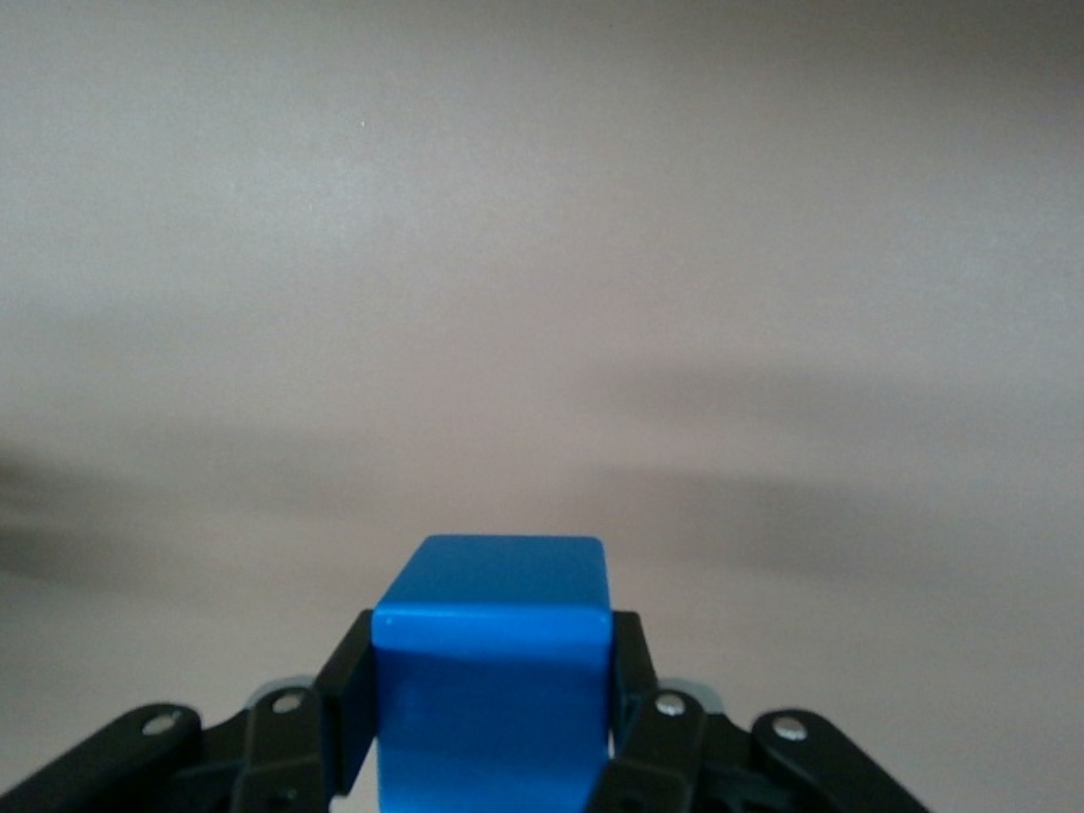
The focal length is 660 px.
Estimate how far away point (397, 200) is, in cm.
37.3
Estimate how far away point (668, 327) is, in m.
0.378
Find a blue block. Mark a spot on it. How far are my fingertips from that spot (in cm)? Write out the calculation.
Where the fingertips would meet: at (503, 647), depth ≈ 16.4 cm
Blue block: at (492, 625), depth ≈ 13.4 cm
Forward = object depth - fingertip depth = 13.4 - 16.4 = -3.0 cm
Right of the fingertips ≈ 0.0 cm
Down from the fingertips ≈ -1.5 cm
Distance = √(forward² + right² + down²) = √((-3.0)² + 0.0² + (-1.5)²) = 3.4 cm
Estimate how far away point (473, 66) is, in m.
0.356
